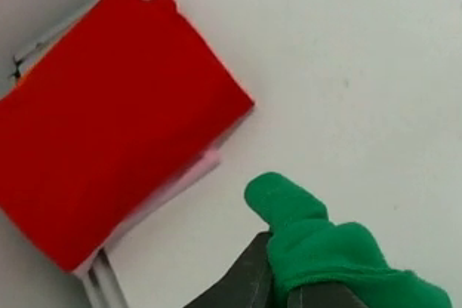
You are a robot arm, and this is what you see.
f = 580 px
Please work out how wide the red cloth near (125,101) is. 0.248 m
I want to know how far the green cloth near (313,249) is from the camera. 0.130 m
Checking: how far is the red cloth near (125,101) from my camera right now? 0.554 m
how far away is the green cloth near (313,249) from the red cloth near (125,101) 0.469 m
